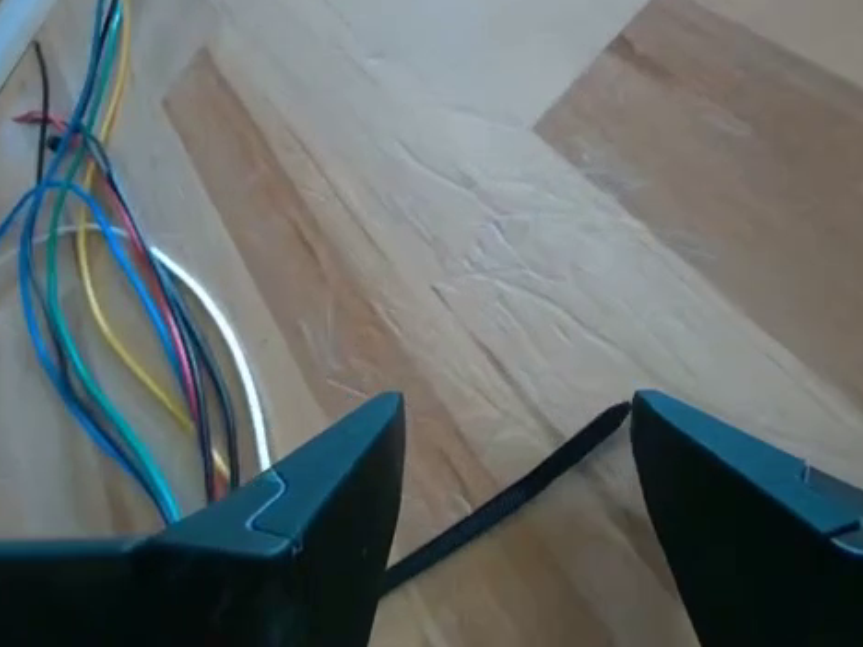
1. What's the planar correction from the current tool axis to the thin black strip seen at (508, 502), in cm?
0.3 cm to the left, then 2.2 cm down
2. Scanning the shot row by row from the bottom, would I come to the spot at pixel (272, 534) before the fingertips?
yes
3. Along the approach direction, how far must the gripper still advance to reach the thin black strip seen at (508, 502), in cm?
0.6 cm
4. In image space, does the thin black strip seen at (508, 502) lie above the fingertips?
no
